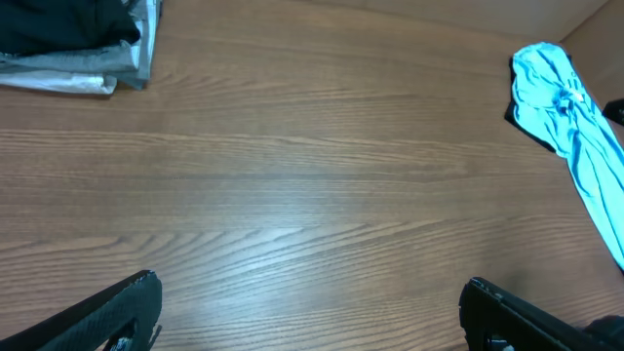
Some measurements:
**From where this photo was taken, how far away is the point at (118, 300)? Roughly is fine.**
The camera is 7 cm from the point at (118, 300).

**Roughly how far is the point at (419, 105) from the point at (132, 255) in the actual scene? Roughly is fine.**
My estimate is 59 cm.

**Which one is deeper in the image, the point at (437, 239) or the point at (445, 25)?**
That's the point at (445, 25).

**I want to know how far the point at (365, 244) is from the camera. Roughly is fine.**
Depth: 51 cm.

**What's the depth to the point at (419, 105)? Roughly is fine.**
About 68 cm from the camera.

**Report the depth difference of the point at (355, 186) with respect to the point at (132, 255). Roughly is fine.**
by 14 cm

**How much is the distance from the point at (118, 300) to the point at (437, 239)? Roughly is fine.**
About 54 cm apart.

